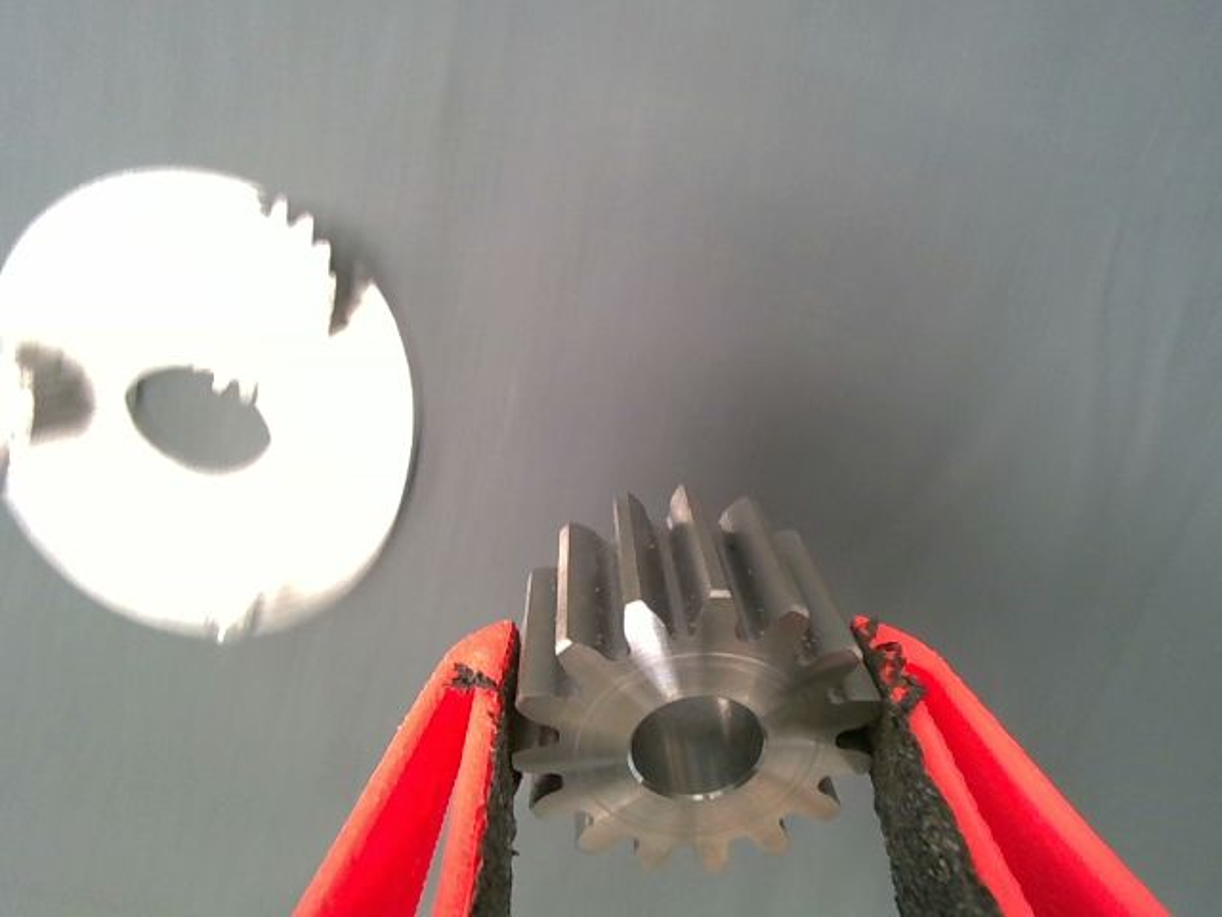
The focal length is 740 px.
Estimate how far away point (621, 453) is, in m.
0.24
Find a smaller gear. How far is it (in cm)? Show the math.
Location: (688, 717)
Opposite edges: (522, 665), (878, 694)
Span in pixels = √((878 - 522)² + (694 - 665)²) = 357 px
Actual span ≈ 4.0 cm
Distance = focal length · actual span / span in pixels = 740 · 4.0 / 357 = 8.3 cm
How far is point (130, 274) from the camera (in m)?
0.22
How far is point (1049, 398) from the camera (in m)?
0.23
